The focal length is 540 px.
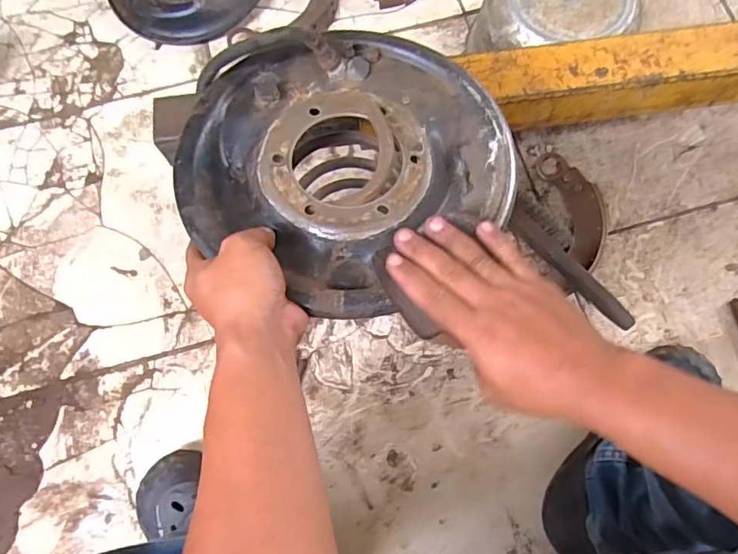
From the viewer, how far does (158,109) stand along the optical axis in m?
0.612

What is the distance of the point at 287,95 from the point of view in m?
0.465

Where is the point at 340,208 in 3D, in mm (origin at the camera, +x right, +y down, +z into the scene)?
(-23, -54, 419)

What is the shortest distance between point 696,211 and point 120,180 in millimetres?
812

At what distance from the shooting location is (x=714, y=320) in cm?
70.0

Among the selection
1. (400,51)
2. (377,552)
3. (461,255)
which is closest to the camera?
(461,255)

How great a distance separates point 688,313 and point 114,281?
76.5cm

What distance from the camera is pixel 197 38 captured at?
815 mm

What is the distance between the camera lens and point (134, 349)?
0.702m

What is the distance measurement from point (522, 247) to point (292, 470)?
0.530 meters

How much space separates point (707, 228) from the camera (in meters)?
0.737

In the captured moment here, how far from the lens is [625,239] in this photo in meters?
0.735

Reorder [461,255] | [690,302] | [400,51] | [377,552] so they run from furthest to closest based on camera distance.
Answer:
[690,302], [377,552], [400,51], [461,255]

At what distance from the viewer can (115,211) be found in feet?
2.482

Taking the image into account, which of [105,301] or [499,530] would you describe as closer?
[499,530]

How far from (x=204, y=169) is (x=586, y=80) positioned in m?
0.440

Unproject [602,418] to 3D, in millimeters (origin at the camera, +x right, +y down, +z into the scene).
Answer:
(136, 82, 312)

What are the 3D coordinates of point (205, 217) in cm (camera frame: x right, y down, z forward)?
(-12.4, -4.5, 40.6)

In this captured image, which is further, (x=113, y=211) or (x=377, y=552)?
(x=113, y=211)

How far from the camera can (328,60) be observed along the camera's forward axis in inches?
18.03

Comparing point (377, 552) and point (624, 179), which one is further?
point (624, 179)

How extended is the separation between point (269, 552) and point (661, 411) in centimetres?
21.8
